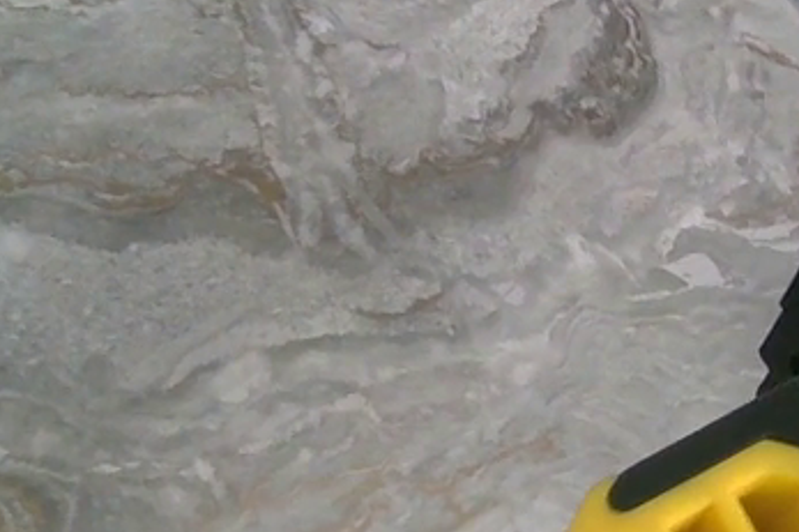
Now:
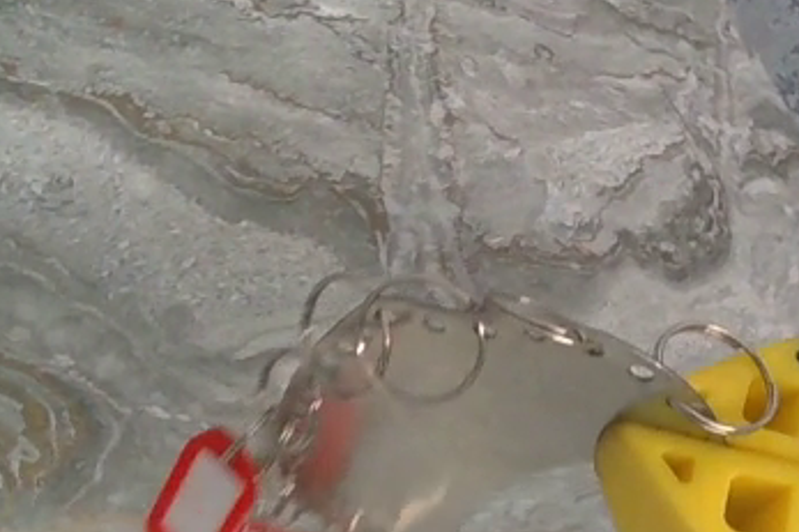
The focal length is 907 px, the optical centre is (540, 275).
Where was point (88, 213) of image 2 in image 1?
out of view
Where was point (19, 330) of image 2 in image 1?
out of view
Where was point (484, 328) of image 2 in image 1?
moved
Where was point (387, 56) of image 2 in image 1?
[233, 2]
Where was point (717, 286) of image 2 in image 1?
[651, 126]
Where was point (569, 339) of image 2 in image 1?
moved
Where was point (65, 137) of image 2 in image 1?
out of view
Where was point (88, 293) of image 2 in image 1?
out of view
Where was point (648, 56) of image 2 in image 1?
out of view
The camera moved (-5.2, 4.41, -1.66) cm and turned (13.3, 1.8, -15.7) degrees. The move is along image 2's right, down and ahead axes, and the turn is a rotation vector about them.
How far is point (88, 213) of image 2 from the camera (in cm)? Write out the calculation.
In image 1: out of view, so can't triangulate
Depth ≈ 31.6 cm
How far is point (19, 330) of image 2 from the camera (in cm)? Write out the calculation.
In image 1: out of view, so can't triangulate
Depth ≈ 28.5 cm
